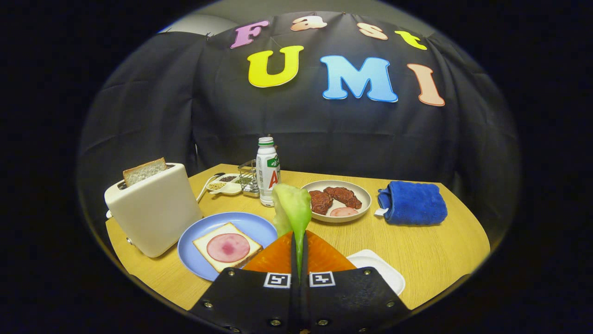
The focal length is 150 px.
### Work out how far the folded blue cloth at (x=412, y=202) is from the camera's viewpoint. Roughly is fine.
about 0.28 metres

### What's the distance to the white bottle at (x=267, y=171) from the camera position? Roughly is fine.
about 0.37 metres

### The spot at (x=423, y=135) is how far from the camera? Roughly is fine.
about 0.50 metres

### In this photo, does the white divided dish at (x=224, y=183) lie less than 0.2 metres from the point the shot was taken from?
no

